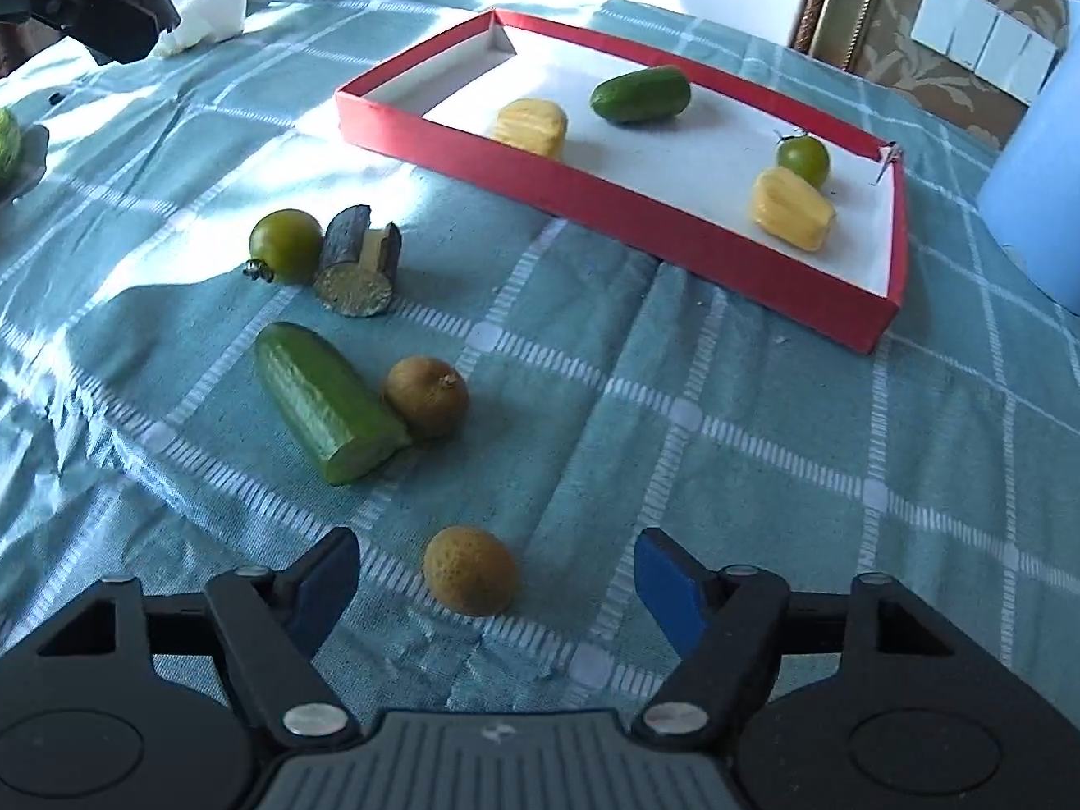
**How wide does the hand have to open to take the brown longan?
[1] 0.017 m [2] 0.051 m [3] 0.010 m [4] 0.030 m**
[4] 0.030 m

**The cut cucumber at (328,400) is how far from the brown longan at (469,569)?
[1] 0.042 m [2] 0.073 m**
[2] 0.073 m

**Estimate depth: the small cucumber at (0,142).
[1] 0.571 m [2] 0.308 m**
[2] 0.308 m

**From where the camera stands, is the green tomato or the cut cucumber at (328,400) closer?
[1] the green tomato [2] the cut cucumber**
[2] the cut cucumber

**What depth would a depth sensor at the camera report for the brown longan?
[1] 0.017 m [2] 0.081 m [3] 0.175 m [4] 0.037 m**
[3] 0.175 m

